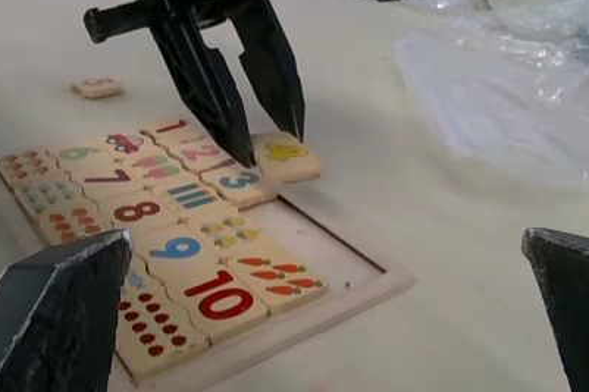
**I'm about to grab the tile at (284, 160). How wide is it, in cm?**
about 2.5 cm

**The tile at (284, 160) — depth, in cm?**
about 25.2 cm

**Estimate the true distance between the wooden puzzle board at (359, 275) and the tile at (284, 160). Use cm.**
about 5.9 cm

